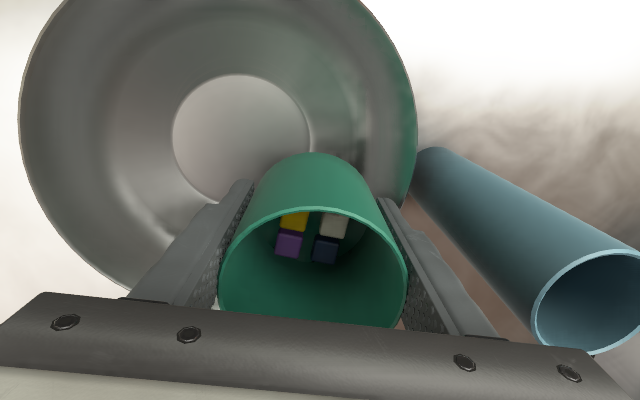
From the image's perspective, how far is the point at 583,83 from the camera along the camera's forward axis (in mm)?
231

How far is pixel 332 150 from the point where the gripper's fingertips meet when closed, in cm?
4.6

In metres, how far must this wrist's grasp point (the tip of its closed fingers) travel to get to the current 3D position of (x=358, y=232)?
0.034

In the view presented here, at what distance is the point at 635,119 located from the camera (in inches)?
9.53

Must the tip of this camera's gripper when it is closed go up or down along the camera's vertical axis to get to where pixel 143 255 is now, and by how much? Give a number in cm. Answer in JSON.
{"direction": "down", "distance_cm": 3.1}

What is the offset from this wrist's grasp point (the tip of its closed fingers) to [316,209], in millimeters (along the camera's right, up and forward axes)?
(3, 1, -91)

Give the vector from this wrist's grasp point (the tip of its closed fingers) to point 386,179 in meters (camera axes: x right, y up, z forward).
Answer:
(0.047, 0.017, 0.009)

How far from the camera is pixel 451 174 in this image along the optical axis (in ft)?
0.623

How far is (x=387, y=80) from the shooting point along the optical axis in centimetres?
18.6

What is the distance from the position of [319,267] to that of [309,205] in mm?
105

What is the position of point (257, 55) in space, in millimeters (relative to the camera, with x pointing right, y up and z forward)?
(-37, 85, 195)

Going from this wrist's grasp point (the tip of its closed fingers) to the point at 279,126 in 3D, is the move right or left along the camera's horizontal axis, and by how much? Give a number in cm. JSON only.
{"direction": "left", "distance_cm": 2.3}

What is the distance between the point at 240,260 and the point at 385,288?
71mm

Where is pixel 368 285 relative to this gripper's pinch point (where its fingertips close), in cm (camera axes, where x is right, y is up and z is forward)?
(2.9, -4.1, -3.5)

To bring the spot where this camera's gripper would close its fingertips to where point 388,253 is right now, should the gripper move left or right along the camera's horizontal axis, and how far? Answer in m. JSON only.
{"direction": "right", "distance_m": 0.036}

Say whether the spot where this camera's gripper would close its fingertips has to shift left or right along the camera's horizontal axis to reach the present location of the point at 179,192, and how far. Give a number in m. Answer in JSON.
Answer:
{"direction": "left", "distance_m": 0.089}

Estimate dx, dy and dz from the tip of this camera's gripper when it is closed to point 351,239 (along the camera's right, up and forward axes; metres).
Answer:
(0.024, -0.022, 0.007)

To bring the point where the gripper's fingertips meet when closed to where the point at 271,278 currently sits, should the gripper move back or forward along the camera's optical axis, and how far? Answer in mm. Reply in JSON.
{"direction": "back", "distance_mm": 20}

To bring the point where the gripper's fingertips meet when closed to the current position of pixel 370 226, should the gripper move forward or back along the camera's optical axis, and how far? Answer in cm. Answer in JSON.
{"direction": "back", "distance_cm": 8.8}

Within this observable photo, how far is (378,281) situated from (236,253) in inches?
2.79
